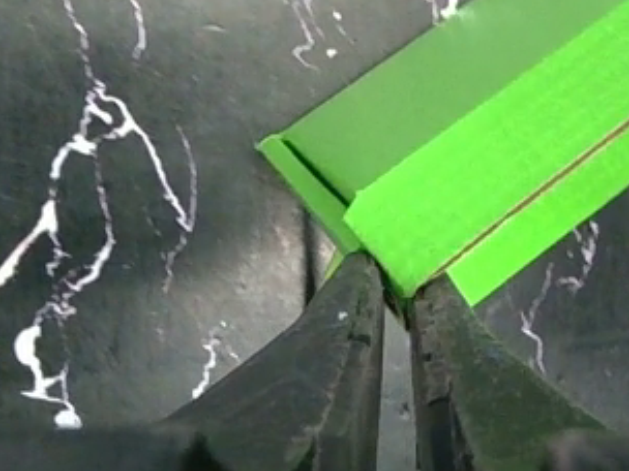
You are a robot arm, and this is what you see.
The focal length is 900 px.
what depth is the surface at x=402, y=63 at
210 millimetres.
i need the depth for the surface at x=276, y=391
91 millimetres.
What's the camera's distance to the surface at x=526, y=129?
142 millimetres.
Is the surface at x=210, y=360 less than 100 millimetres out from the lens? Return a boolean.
False
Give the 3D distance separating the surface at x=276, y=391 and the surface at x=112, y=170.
139 millimetres.
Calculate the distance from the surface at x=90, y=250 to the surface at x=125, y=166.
22 millimetres.
